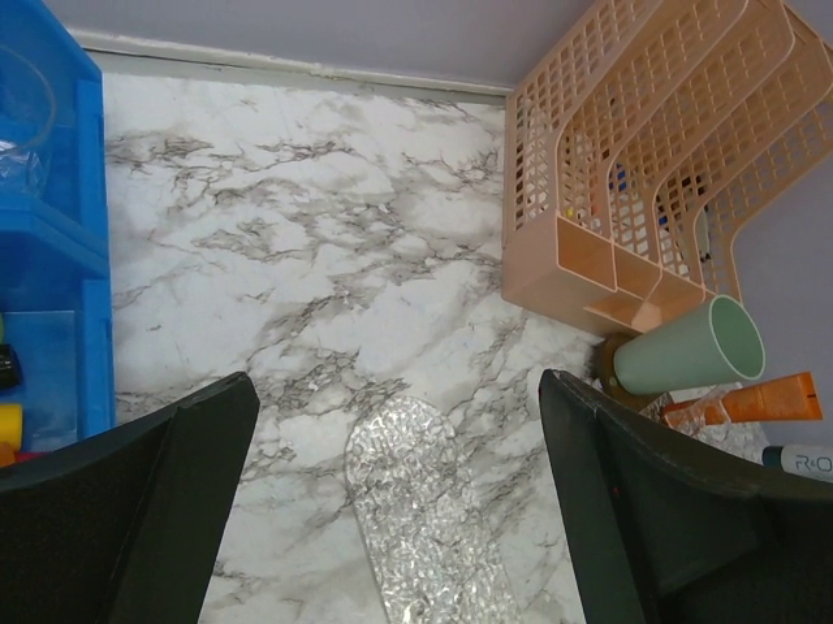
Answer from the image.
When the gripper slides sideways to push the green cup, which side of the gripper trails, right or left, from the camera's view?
Left.
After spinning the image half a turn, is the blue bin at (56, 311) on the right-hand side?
Yes.
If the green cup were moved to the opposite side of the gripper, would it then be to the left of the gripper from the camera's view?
Yes.
